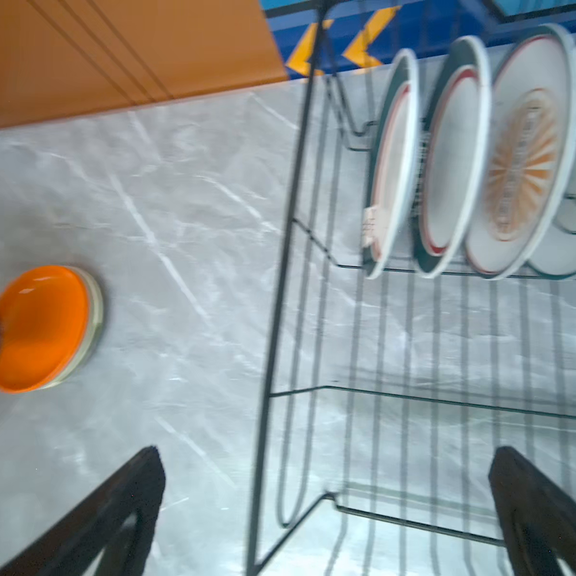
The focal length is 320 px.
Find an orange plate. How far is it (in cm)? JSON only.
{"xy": [42, 305], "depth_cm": 43.0}
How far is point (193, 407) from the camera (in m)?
0.38
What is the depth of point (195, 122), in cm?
48.0
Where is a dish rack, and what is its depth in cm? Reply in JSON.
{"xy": [417, 373], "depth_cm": 33.0}
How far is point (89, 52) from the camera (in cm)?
45.7
